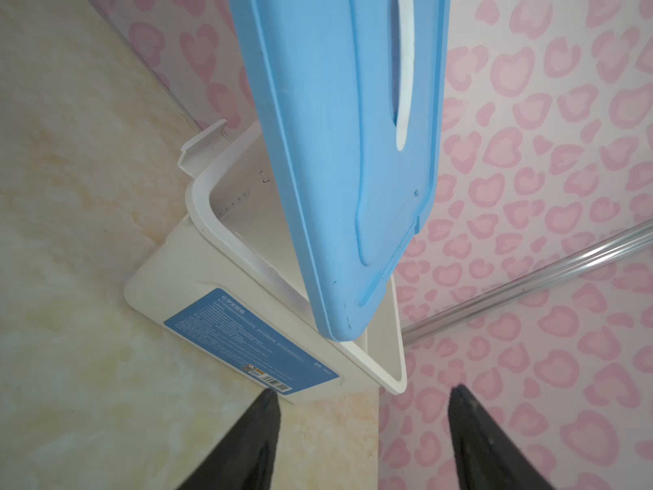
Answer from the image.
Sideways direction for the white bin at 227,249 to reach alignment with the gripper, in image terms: right.
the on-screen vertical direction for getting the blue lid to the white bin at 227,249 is down
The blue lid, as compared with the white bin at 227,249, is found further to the right in the image.
